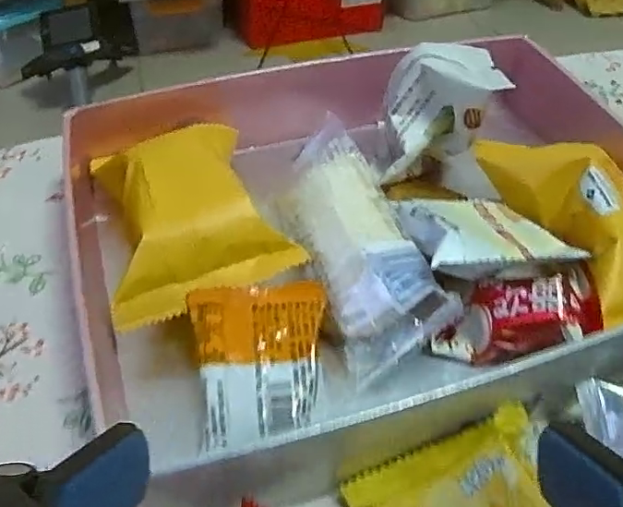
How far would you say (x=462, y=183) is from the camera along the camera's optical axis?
0.317 metres

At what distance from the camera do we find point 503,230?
0.796 feet

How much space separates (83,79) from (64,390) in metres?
0.726

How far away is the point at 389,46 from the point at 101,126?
2.735 feet

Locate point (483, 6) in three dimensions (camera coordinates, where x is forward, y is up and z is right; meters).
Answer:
(1.168, 0.448, 0.307)

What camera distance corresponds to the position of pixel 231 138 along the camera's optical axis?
1.075 feet

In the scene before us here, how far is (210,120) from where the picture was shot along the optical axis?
0.333 meters

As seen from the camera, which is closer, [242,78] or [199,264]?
[199,264]

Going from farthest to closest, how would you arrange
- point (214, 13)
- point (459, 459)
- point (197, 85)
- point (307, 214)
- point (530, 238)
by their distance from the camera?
point (214, 13) > point (197, 85) > point (307, 214) > point (530, 238) > point (459, 459)

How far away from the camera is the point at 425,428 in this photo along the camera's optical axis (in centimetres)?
20.7

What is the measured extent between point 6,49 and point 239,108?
0.785 metres

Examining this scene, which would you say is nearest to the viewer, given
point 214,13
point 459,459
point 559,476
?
point 559,476

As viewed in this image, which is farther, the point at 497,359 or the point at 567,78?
the point at 567,78

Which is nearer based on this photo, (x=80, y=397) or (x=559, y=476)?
(x=559, y=476)

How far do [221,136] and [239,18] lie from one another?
81.8 cm

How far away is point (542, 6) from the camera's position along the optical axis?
3.939 feet

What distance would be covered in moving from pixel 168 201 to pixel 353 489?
12.5 centimetres

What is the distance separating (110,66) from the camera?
1.028 meters

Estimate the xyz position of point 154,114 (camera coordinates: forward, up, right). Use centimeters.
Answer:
(32.1, 6.7, -7.6)

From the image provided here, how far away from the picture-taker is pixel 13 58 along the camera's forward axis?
0.961 meters

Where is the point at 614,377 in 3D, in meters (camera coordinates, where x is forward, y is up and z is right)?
(0.229, -0.045, 0.109)

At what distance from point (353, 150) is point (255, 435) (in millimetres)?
132

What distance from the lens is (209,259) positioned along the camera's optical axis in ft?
0.832
